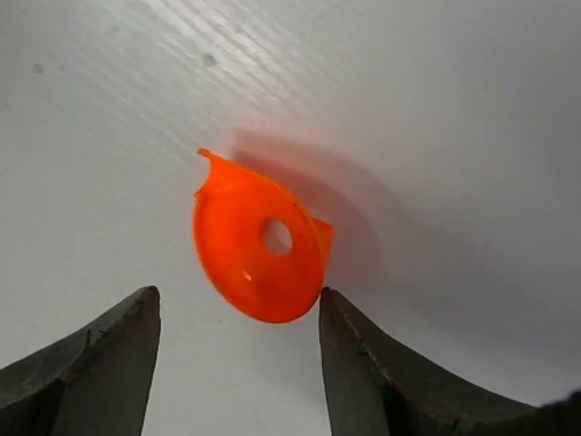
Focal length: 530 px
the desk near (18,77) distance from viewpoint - 17.7 centimetres.
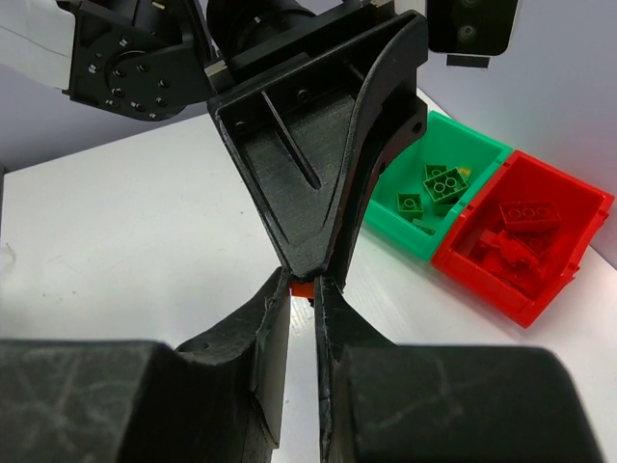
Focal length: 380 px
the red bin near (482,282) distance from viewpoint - 40.5 centimetres.
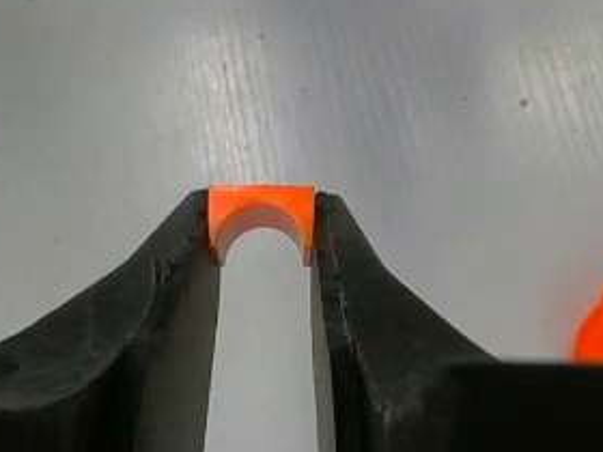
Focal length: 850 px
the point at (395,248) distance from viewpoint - 33.6 centimetres.
